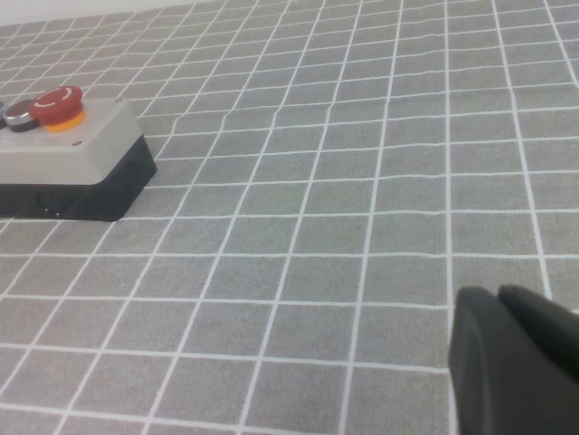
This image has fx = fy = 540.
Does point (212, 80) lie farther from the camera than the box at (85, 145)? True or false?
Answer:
True
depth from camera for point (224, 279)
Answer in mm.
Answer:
About 328 millimeters
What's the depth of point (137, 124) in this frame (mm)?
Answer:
About 417 millimeters
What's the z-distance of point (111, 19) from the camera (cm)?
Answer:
About 78.1 centimeters
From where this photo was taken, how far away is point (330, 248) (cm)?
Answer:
About 32.9 centimeters
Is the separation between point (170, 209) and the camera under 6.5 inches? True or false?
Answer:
False
